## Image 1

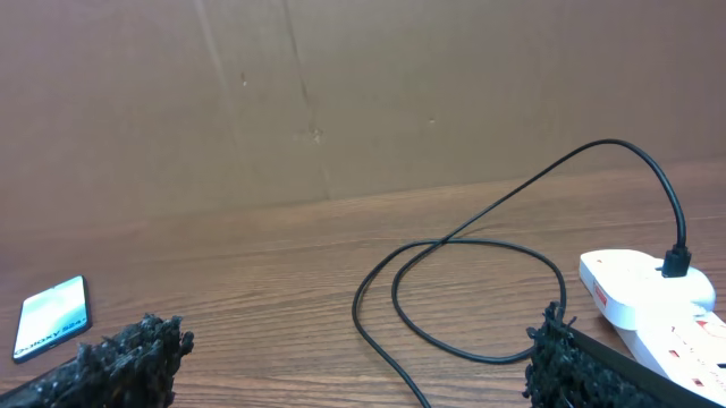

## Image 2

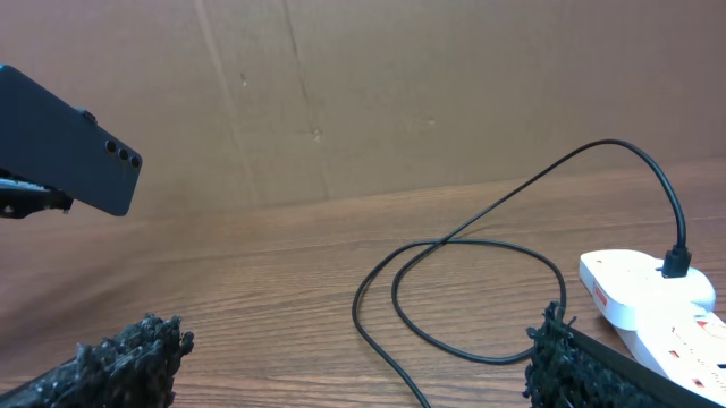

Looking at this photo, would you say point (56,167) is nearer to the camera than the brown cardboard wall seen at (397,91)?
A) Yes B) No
A)
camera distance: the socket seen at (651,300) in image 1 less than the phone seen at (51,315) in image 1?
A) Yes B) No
A)
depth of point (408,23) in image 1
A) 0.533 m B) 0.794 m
A)
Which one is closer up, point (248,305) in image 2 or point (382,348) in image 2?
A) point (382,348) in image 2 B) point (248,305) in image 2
A)
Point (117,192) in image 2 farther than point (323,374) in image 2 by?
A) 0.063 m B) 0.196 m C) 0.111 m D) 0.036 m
A)
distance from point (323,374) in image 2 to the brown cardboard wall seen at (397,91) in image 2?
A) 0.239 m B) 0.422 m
B)
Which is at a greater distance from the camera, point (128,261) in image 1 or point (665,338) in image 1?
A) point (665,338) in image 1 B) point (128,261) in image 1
B)
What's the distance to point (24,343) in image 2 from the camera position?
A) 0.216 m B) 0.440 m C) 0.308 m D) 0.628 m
B)
